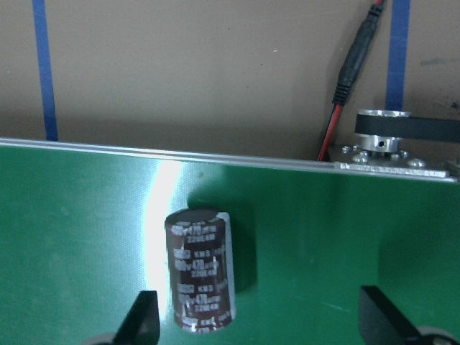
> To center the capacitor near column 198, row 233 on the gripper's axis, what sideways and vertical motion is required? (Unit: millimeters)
27 mm to the left; 33 mm up
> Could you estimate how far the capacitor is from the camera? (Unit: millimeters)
148 mm
